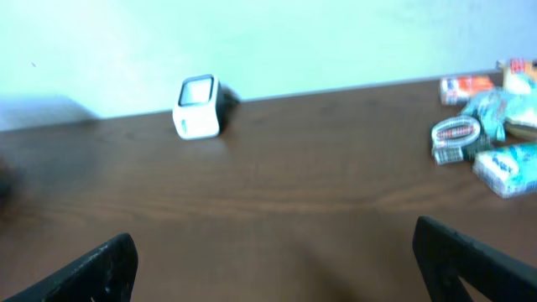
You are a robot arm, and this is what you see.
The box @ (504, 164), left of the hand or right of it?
right
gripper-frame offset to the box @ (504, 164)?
right 11.0 inches, down 3.0 inches, forward 8.3 inches
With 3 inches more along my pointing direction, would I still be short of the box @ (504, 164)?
yep
